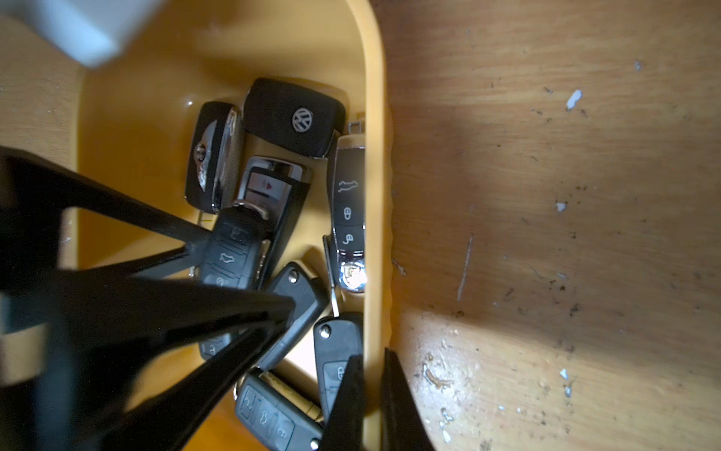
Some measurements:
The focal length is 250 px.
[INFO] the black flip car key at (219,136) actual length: 0.062 m
